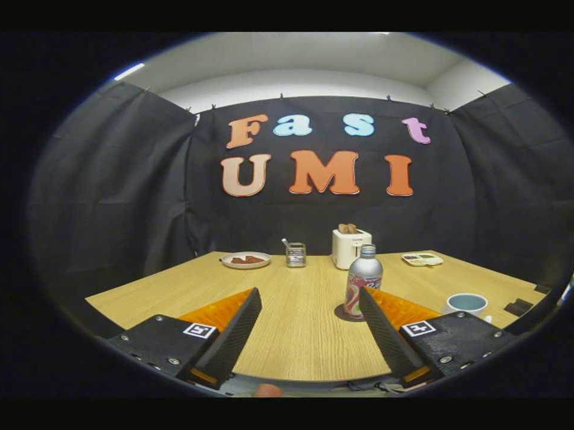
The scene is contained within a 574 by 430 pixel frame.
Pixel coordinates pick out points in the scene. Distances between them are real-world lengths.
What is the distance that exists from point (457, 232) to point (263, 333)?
1.03 m

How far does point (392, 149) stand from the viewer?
0.80 metres

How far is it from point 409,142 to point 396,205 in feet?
1.28

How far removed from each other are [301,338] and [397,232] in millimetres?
737

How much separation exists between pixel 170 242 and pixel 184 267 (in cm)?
28.5

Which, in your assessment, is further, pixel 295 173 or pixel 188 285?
pixel 295 173

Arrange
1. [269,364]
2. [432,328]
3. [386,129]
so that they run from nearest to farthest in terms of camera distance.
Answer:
[432,328], [269,364], [386,129]

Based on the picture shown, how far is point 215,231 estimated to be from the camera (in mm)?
978

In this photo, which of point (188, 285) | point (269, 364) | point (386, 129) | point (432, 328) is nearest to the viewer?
point (432, 328)

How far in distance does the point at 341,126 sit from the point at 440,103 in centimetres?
85.1

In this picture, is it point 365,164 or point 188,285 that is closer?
point 188,285

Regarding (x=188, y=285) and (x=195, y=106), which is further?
(x=195, y=106)

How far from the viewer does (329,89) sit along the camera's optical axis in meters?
0.94

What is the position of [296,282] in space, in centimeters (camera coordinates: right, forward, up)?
(2.7, 54.7, -22.7)

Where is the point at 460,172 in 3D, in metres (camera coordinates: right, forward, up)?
(0.916, 0.715, 0.281)

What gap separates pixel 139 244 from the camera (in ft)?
2.49

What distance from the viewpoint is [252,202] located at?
0.93 m

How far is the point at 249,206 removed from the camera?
936 mm

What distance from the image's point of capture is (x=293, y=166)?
35.01 inches

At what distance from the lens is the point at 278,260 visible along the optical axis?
823mm

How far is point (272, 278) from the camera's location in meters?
0.58

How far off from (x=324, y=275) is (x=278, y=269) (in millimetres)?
184

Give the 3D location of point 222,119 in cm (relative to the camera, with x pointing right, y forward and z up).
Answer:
(-38.6, 98.0, 64.0)
